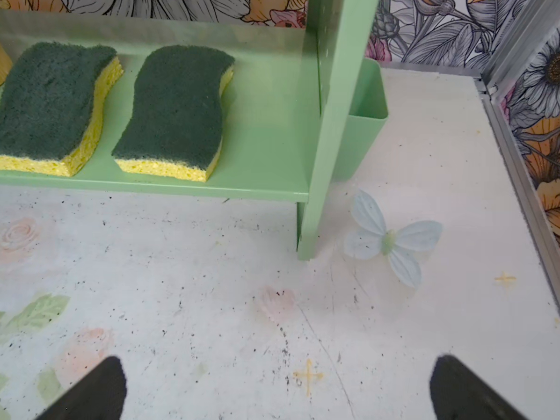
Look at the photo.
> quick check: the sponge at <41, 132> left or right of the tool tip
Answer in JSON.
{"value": "left"}
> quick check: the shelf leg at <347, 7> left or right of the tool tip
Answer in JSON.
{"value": "right"}
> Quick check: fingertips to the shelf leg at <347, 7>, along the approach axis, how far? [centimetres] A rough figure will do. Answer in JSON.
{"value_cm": 7}
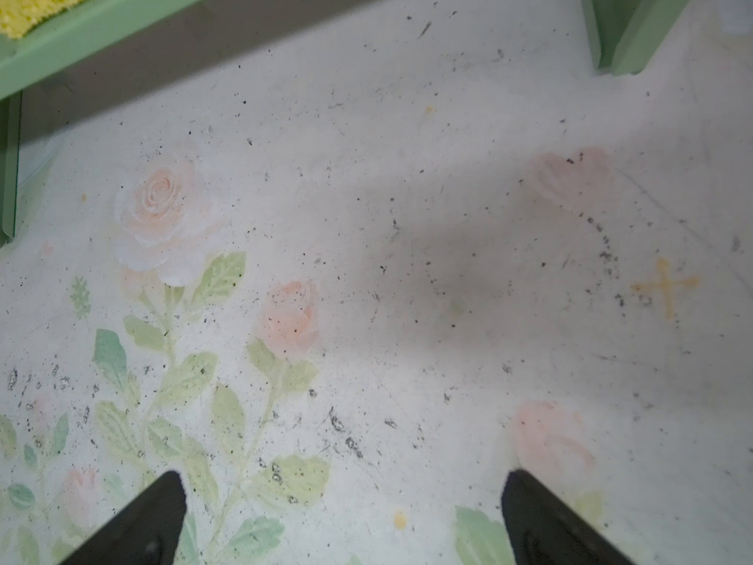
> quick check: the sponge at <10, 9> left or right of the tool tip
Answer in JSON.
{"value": "left"}
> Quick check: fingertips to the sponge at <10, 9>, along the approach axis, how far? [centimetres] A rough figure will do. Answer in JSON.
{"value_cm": 8}
